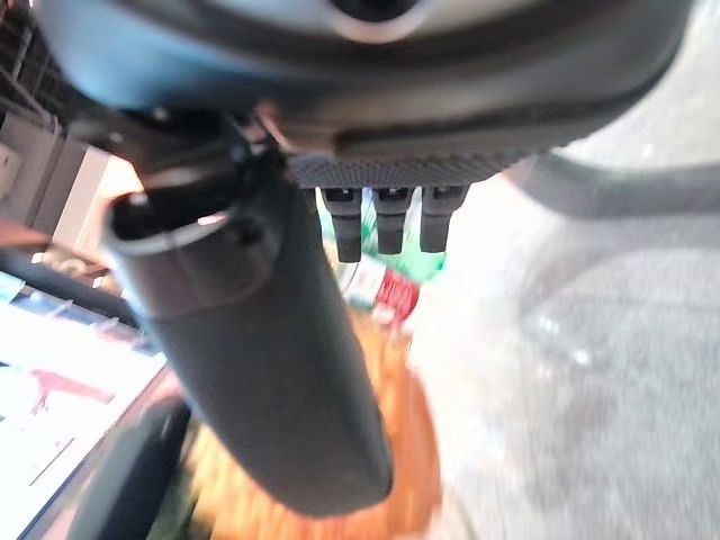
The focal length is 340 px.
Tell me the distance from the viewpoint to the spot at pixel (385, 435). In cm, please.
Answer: It's about 9.1 cm away.
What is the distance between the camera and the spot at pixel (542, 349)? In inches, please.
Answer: Around 25.7 in.
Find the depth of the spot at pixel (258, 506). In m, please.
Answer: 0.122 m, roughly.
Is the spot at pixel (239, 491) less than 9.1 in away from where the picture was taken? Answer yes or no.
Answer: yes
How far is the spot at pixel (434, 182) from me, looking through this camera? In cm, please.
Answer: That's 7.4 cm.
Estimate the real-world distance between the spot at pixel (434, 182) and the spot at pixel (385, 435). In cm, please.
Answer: Somewhere around 6.6 cm.
